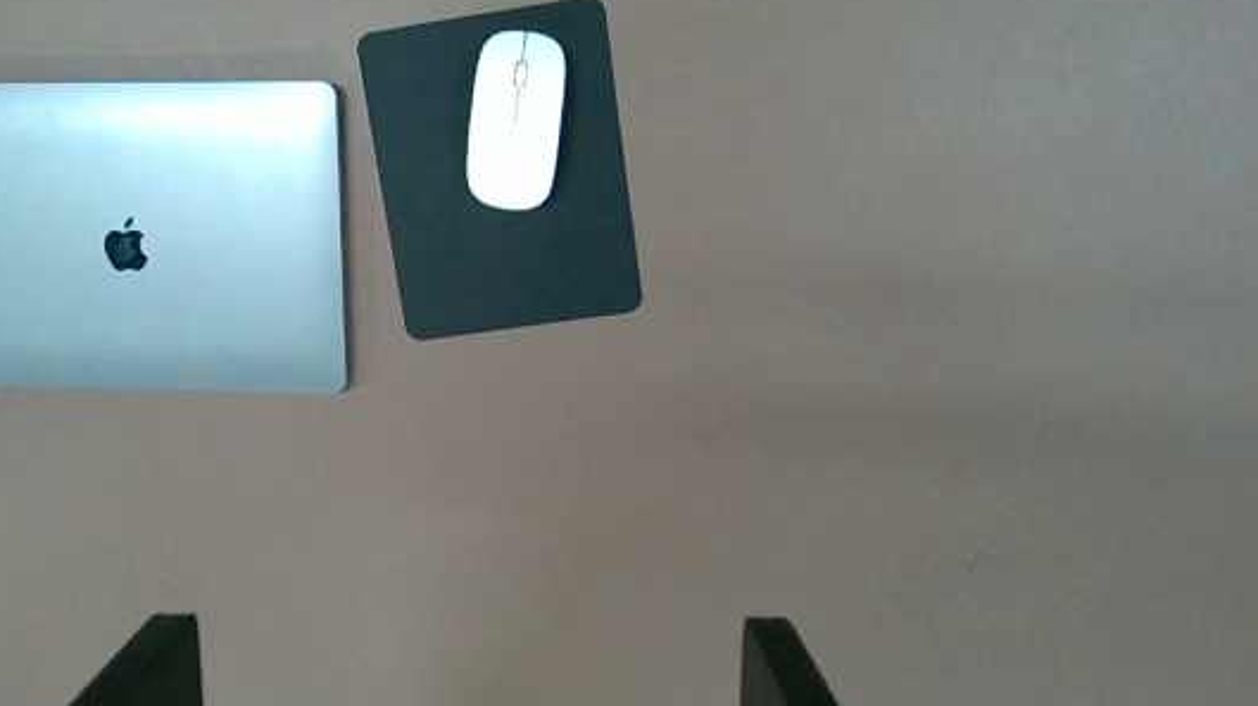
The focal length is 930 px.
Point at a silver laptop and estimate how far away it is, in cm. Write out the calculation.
Pixel: (122, 236)
Endpoints: (121, 85), (123, 389)
Span in the image = √((123 - 121)² + (389 - 85)²) = 304 px
Actual span ≈ 21.1 cm
Distance = focal length · actual span / span in the image = 930 · 21.1 / 304 = 64.5 cm
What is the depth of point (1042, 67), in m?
0.585
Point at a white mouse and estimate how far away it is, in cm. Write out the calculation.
Pixel: (517, 79)
Endpoints: (506, 210), (524, 33)
Span in the image = √((524 - 506)² + (210 - 33)²) = 178 px
Actual span ≈ 11.3 cm
Distance = focal length · actual span / span in the image = 930 · 11.3 / 178 = 59.0 cm
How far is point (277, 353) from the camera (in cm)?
64.0
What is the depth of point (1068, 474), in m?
0.632
